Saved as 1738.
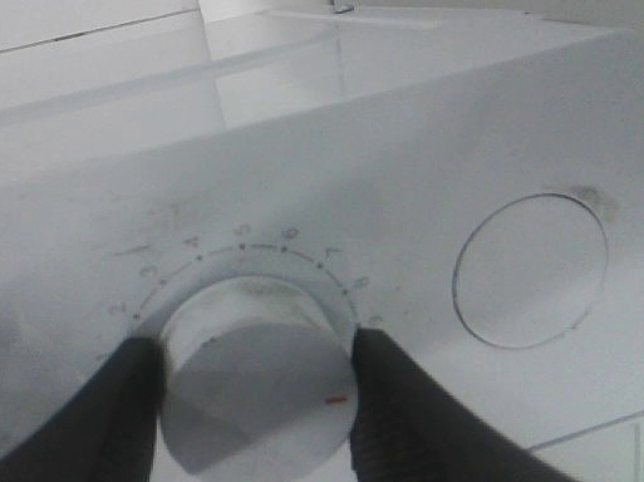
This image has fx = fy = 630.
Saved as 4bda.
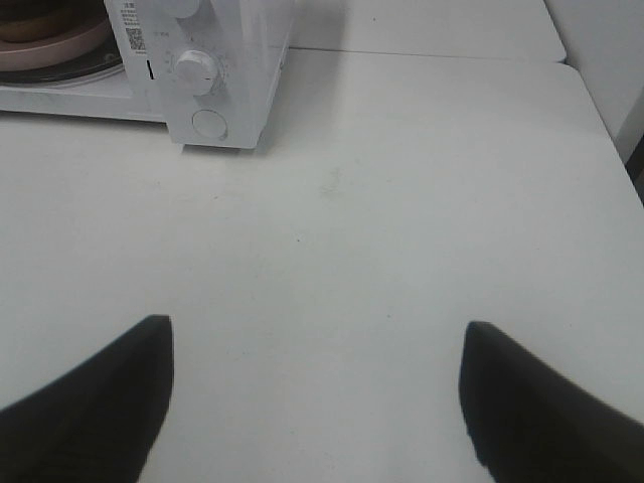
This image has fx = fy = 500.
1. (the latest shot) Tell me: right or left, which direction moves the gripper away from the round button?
Right.
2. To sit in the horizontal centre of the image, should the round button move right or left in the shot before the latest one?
Left.
